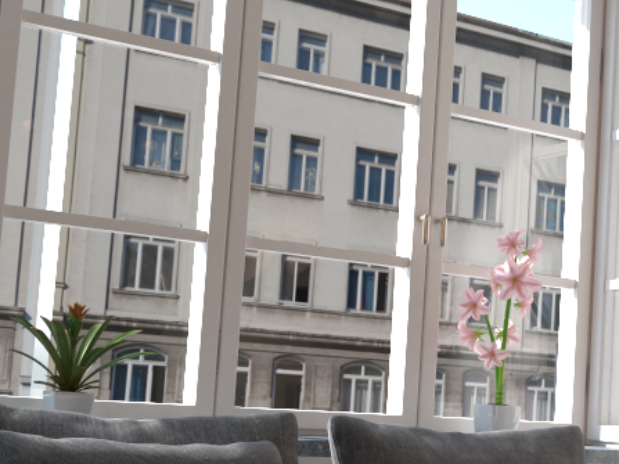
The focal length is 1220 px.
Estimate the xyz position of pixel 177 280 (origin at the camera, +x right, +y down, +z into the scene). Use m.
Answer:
(-5.58, 2.11, 53.70)

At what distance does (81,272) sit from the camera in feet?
176

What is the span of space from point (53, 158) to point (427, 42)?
24588 millimetres

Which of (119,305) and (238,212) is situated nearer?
(238,212)

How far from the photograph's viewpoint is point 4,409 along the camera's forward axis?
109 inches

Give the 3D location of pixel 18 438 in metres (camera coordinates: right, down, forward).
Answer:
(-0.60, 0.43, 2.63)

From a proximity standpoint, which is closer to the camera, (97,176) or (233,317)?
(233,317)

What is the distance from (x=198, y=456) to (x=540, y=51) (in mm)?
52989

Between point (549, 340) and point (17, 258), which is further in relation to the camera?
point (17, 258)

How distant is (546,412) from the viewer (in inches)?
2028

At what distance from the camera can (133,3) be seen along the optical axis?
54810mm

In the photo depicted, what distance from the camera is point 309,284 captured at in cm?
5342

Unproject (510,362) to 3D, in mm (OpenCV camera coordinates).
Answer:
(8629, 5609, 52054)

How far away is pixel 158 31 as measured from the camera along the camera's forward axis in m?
54.8

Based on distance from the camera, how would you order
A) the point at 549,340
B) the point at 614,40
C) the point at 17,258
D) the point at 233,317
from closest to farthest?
the point at 233,317 < the point at 614,40 < the point at 549,340 < the point at 17,258

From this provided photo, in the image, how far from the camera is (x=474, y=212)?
2098 inches

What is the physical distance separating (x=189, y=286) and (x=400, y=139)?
11176 mm

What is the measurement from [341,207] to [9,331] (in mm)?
15490

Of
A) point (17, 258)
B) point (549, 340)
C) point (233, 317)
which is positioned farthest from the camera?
point (17, 258)

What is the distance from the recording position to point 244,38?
3711 mm

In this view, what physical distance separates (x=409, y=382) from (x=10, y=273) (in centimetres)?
5356

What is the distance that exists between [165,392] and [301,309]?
264 inches

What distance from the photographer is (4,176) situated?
3362 millimetres
